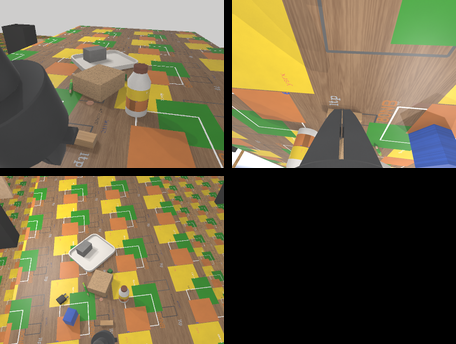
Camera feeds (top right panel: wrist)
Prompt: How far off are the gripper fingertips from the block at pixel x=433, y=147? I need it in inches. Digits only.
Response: 7.0

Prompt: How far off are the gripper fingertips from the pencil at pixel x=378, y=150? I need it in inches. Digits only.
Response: 10.7

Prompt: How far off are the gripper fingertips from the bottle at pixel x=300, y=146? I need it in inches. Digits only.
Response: 7.7

